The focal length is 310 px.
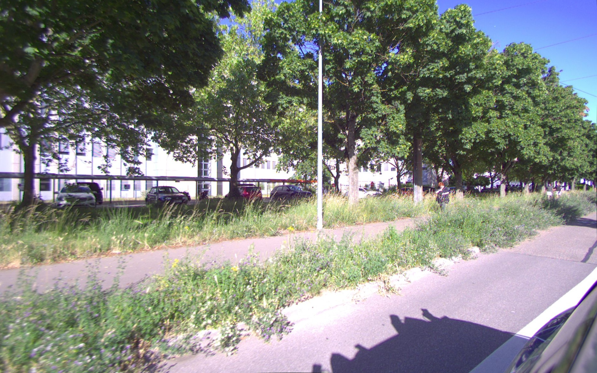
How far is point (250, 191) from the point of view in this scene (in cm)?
2402

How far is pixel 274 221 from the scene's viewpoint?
8918 mm

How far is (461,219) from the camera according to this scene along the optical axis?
8.29 metres

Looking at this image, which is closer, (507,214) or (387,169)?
(507,214)

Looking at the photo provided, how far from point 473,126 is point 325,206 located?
35.4ft

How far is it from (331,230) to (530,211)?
648cm

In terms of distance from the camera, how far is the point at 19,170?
35.1 meters

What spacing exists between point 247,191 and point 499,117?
56.8ft

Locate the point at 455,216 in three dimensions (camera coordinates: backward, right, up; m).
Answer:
(-7.44, 3.88, -0.77)

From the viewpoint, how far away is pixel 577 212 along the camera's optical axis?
14313 millimetres

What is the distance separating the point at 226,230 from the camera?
26.4 feet

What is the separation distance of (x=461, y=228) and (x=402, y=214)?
588 cm

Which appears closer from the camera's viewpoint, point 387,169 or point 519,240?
point 519,240

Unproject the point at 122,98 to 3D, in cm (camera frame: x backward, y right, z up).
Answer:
(-699, -389, 184)

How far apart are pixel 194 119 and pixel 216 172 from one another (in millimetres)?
33861

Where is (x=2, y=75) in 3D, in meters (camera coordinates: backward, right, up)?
(-5.21, -4.94, 1.74)

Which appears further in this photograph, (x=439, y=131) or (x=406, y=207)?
(x=439, y=131)

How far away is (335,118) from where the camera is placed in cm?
1276

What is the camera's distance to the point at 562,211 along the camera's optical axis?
1265cm

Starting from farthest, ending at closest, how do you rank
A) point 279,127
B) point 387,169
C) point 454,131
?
point 387,169 > point 279,127 > point 454,131

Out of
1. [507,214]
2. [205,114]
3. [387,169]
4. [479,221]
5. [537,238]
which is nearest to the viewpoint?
[479,221]

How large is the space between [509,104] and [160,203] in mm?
21300

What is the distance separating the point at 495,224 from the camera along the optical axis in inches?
319
